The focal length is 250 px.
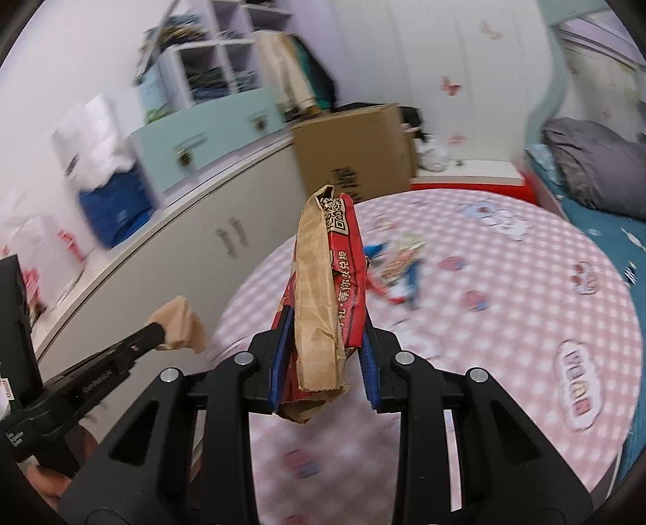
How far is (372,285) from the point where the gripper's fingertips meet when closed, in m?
0.172

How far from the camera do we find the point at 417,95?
1273 mm

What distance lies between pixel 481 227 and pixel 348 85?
145.2 cm

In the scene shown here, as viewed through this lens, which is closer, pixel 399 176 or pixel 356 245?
pixel 356 245

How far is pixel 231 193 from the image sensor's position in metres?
0.833

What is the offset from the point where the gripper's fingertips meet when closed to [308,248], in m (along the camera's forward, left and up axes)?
(-0.016, 0.009, 0.037)

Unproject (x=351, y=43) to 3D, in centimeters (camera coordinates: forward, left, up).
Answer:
(119.2, -17.2, 132.4)

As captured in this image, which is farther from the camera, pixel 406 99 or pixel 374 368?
pixel 406 99

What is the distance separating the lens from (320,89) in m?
1.126

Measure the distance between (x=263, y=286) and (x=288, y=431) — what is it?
0.215 meters

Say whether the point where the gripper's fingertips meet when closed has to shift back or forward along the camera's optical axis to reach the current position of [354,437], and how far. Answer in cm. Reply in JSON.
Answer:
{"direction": "forward", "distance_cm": 2.7}

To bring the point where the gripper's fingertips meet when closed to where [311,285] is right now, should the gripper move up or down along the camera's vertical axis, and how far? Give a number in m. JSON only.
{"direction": "up", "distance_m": 0.021}

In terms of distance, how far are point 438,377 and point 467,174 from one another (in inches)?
56.61

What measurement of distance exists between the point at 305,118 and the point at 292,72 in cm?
29.4

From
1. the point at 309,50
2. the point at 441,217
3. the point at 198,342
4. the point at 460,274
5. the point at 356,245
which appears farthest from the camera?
the point at 309,50

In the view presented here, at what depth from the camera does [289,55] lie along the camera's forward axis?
100.3 cm

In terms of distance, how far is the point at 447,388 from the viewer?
0.212ft

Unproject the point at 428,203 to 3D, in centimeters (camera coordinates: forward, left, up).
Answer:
(42.1, -18.7, 8.2)

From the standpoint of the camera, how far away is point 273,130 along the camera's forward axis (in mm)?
1100

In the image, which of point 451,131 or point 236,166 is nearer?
point 236,166

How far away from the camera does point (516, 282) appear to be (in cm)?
22.8

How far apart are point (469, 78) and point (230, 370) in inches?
67.30

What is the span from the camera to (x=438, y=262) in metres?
0.297

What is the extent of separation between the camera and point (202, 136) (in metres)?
0.783

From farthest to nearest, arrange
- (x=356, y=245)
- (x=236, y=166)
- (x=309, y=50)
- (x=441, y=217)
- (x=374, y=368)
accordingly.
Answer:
(x=309, y=50) → (x=236, y=166) → (x=441, y=217) → (x=356, y=245) → (x=374, y=368)

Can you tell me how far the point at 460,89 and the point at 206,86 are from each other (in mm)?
1389

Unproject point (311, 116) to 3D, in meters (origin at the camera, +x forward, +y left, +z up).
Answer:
(1.204, 0.073, 0.709)
